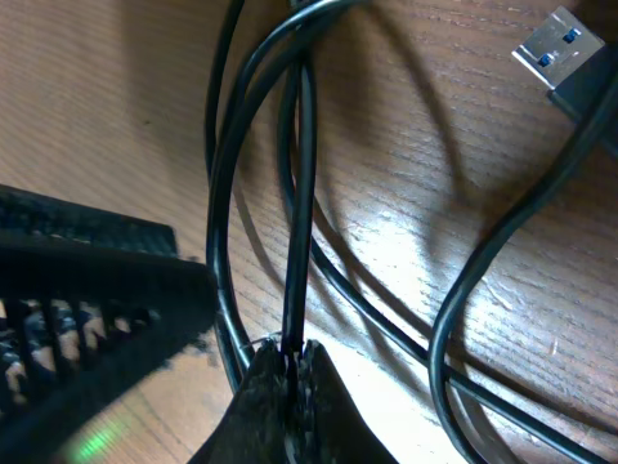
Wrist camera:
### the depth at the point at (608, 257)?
~109 mm

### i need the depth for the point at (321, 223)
~147 mm

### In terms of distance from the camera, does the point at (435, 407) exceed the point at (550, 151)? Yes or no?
yes

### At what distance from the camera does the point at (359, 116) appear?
~133 mm

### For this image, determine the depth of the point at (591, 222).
~109 mm

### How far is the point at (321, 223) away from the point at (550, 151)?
~71 mm

